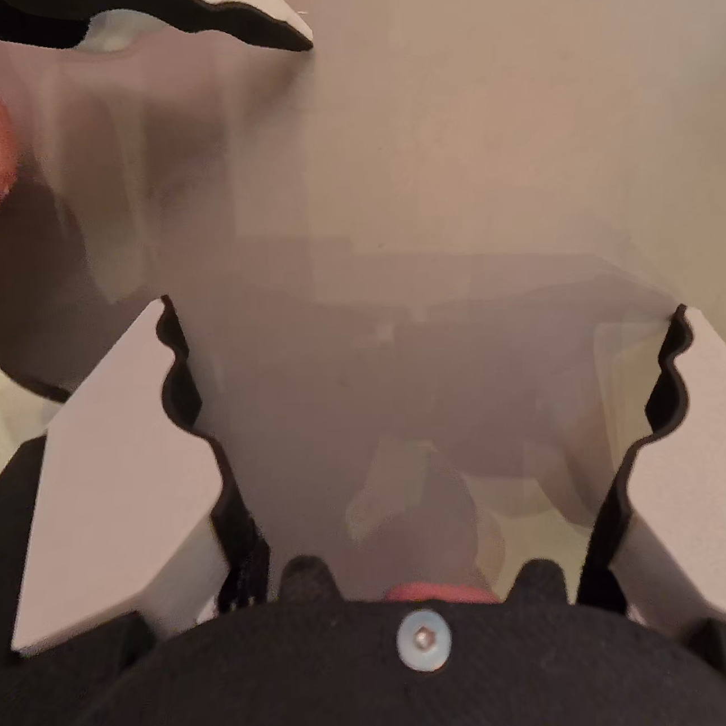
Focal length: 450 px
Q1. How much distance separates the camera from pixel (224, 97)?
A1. 155 mm

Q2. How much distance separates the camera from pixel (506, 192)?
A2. 139 mm

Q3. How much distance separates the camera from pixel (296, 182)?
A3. 149 mm

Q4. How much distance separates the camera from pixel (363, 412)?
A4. 139 mm

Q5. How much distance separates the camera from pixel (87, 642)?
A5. 61 mm

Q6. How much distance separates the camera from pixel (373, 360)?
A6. 140 mm

